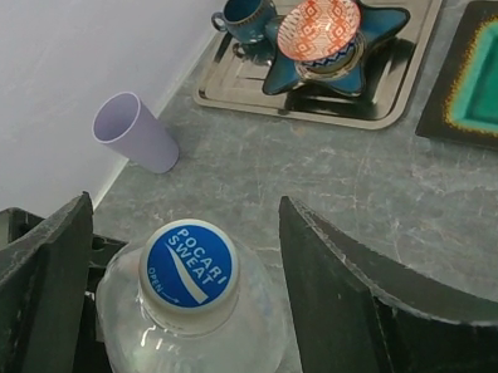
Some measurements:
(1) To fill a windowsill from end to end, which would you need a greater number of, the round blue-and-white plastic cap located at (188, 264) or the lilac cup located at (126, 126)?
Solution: the round blue-and-white plastic cap
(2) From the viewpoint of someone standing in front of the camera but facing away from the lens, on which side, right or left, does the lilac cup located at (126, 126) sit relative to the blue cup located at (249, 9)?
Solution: left
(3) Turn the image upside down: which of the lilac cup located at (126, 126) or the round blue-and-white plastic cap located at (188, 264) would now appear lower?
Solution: the lilac cup
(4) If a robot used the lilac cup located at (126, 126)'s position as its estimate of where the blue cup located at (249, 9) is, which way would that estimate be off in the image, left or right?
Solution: left
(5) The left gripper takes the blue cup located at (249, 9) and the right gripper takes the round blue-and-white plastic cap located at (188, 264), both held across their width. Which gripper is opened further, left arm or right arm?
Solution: left arm
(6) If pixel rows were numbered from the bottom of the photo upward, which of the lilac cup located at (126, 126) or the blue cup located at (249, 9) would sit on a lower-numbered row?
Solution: the lilac cup
